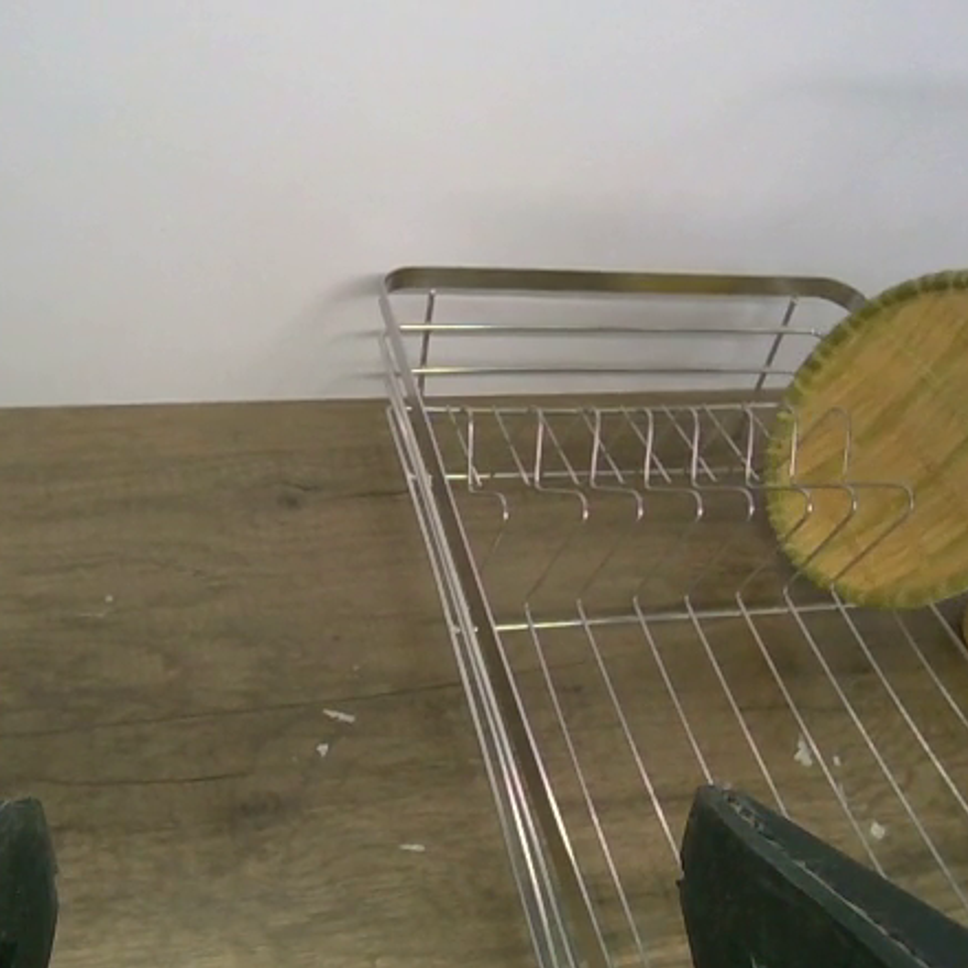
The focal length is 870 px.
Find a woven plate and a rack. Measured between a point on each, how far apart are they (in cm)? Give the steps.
Woven plate: pixel (938, 372), depth ≈ 44.4 cm
Rack: pixel (645, 654), depth ≈ 45.8 cm
Gap in the image plane ≈ 21.0 cm
Depth gap = 45.8 − 44.4 = 1.4 cm
Straight-line distance = √(gap in the image plane² + depth gap²) = √(21.0² + 1.4²) = 21.0 cm
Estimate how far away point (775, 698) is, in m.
0.450
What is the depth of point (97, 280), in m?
0.476
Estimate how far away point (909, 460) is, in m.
0.448
